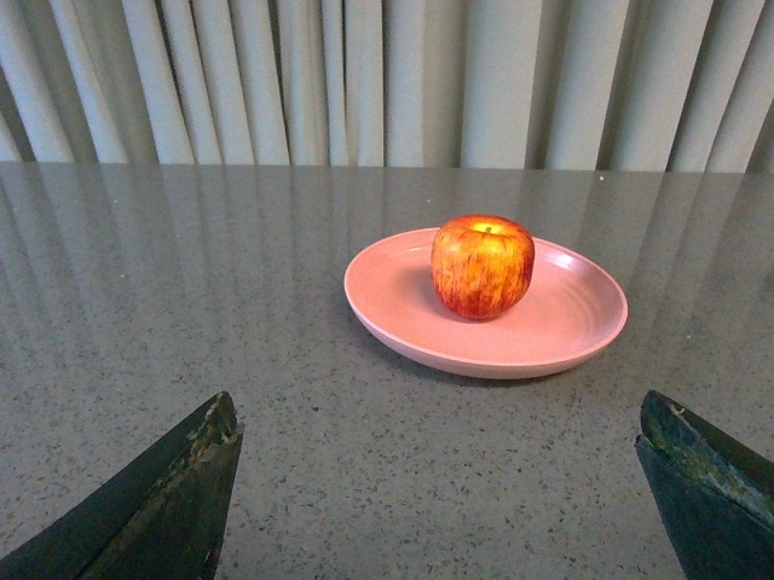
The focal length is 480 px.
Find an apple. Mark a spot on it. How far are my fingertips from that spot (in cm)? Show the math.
Where the fingertips would meet: pixel (429, 398), depth ≈ 10.2 cm
Apple: pixel (483, 267), depth ≈ 30.2 cm
Forward = object depth − fingertip depth = 30.2 − 10.2 = 20.0 cm
Right of the fingertips ≈ 5.1 cm
Down from the fingertips ≈ -4.0 cm
Total distance = √(forward² + right² + down²) = √(20.0² + 5.1² + (-4.0)²) = 21.0 cm
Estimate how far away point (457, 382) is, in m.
0.29
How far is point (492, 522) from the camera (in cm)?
20.6
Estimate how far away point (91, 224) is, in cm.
50.3
